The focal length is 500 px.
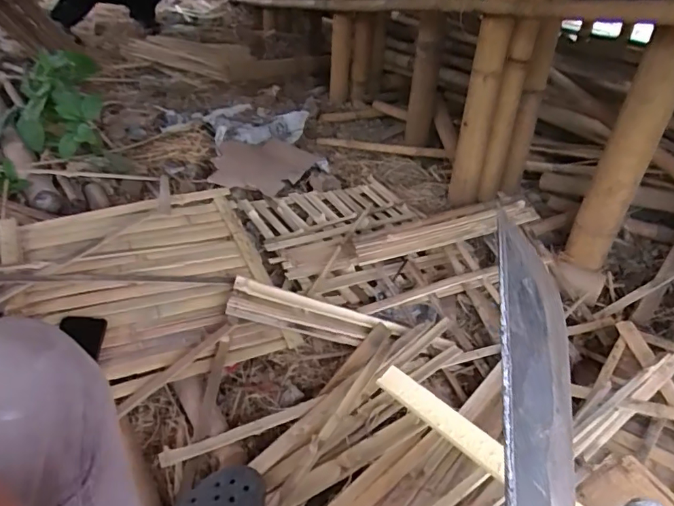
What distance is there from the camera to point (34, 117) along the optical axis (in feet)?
4.64

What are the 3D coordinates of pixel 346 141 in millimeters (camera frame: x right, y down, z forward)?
(39, -443, 1996)

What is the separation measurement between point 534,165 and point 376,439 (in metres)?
1.25

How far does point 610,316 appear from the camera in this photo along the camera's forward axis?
119.1cm

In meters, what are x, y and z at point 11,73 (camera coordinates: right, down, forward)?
(-1.278, -0.705, 1.981)

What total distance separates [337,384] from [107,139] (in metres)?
1.26

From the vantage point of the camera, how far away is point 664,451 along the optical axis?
2.734 feet

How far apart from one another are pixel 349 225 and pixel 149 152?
2.425 feet

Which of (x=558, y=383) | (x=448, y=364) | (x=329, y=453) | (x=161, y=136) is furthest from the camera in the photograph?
(x=161, y=136)

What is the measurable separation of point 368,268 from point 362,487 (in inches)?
22.53

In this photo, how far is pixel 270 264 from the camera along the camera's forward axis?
1.25 meters

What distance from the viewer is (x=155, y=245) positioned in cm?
112.5

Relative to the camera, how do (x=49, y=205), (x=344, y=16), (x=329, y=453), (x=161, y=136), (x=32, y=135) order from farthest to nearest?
(x=344, y=16), (x=161, y=136), (x=32, y=135), (x=49, y=205), (x=329, y=453)

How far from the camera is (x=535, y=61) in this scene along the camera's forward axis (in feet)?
4.60

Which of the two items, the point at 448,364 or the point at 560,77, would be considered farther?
the point at 560,77

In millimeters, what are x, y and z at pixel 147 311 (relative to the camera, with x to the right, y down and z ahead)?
(-377, 115, 999)

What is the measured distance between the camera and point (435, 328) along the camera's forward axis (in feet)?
3.48

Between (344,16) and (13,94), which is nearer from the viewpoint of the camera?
(13,94)

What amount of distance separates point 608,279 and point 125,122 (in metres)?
1.62

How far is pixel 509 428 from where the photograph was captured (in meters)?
0.18

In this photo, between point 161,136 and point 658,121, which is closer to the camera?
point 658,121

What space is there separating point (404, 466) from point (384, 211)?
0.86 metres

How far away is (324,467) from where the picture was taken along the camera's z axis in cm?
80.6
